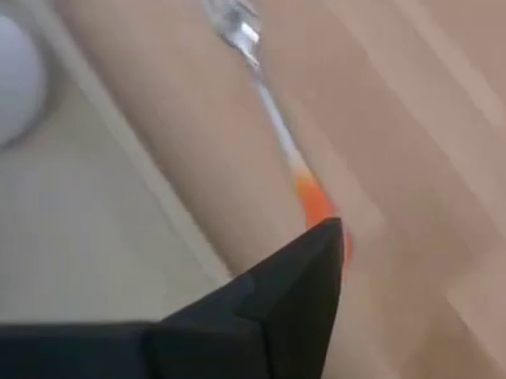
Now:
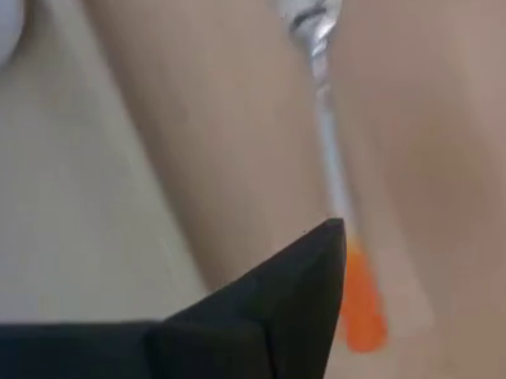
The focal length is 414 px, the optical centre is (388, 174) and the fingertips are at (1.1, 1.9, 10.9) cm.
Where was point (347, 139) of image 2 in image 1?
[284, 101]
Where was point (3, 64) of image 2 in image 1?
[28, 125]
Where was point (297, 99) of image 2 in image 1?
[241, 85]
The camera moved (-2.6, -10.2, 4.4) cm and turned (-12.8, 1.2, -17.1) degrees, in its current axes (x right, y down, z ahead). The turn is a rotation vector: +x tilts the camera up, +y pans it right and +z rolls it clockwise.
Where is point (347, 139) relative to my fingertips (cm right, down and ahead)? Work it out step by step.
Same point in image 1: (284, 101)
Lens distortion: small
Without the rotation = (284, 101) rotated by (12.8, -1.2, 17.1) degrees = (309, -31)
Disparity in y = -31 - 139 = -170 px
Pixels from centre = -31 - 174 = -205 px
Depth = (focal length · move down - pixels from centre · move ahead) / disparity = (414 · (-10.2) - (-205) · 4.4) / (-170) = (-4222.8 - (-902)) / (-170) = -3320.8 / (-170) = 19.5 cm
Right of the camera = (x - centre x) · depth / focal length = (347 - 388) · 19.5 / 414 = -1.9 cm
Down from the camera = (y - centre y) · depth / focal length = (139 - 174) · 19.5 / 414 = -1.6 cm
From the fingertips = (right, down, depth) - fingertips = (-1.9, -1.6, 19.5) - (1.1, 1.9, 10.9) = (-3.0, -3.5, 8.6) cm
Between the fingers? no
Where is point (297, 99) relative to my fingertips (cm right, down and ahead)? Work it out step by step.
Same point in image 1: (241, 85)
Lens distortion: small
Without the rotation = (241, 85) rotated by (12.8, -1.2, 17.1) degrees = (268, -65)
Disparity in y = -65 - 99 = -164 px
Pixels from centre = -65 - 174 = -239 px
Depth = (focal length · move down - pixels from centre · move ahead) / disparity = (414 · (-10.2) - (-239) · 4.4) / (-164) = (-4222.8 - (-1051.6)) / (-164) = -3171.2 / (-164) = 19.3 cm
Right of the camera = (x - centre x) · depth / focal length = (297 - 388) · 19.3 / 414 = -4.2 cm
Down from the camera = (y - centre y) · depth / focal length = (99 - 174) · 19.3 / 414 = -3.5 cm
From the fingertips = (right, down, depth) - fingertips = (-4.2, -3.5, 19.3) - (1.1, 1.9, 10.9) = (-5.3, -5.4, 8.4) cm
Between the fingers? no
